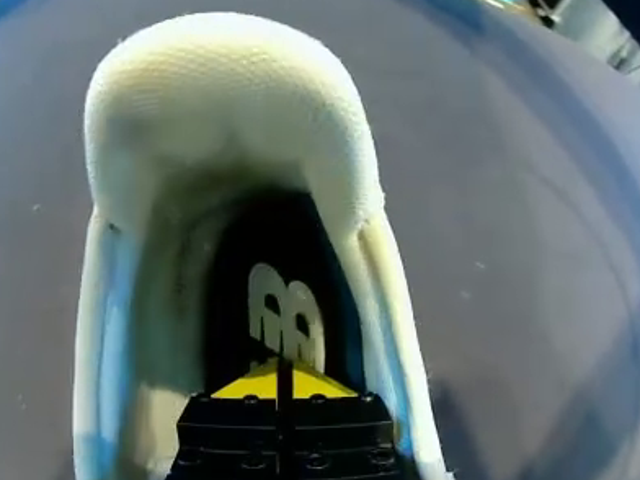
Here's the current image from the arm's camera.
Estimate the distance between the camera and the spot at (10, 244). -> 12.5 centimetres
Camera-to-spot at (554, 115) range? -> 23.4 centimetres
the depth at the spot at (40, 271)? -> 12.7 centimetres
